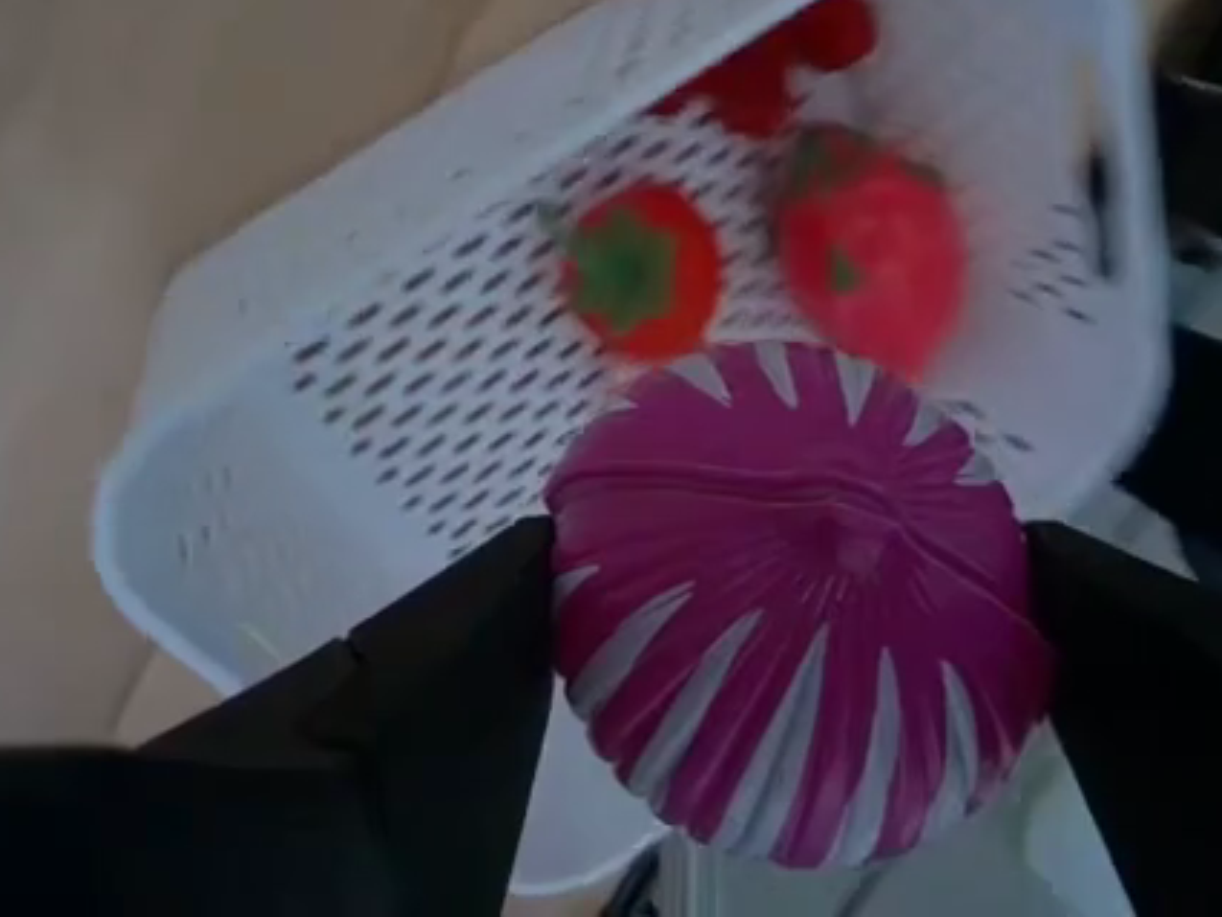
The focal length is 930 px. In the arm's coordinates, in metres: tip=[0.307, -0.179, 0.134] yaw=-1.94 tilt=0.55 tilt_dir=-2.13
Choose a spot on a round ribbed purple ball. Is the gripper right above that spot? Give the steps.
Round ribbed purple ball: pixel (792, 605)
Going straight down, the gripper lands at: (790, 570)
Error right in the picture: about -0.011 m
Error up in the picture: about 0.010 m (measured parallel to the ground, though from here the point appears below the landing spot)
Picture right, in the arm's axes = (cos(yaw), sin(yaw)) = (cos(-1.94), sin(-1.94)) = (-0.361, -0.933)
Picture up, in the arm's axes = (-sin(yaw), cos(yaw)) = (0.933, -0.361)
Move = error right * picture right + error up * picture up = -0.011 * (-0.361, -0.933) + 0.010 * (0.933, -0.361) = (0.013, 0.007) m
Target = tip + move = (0.307, -0.179) + (0.013, 0.007) = (0.320, -0.172) m
Distance to move = sqrt(0.013^2 + 0.007^2) = 0.015 m
Lined up (within 0.02 m)? 0.015 < 0.02, so yes
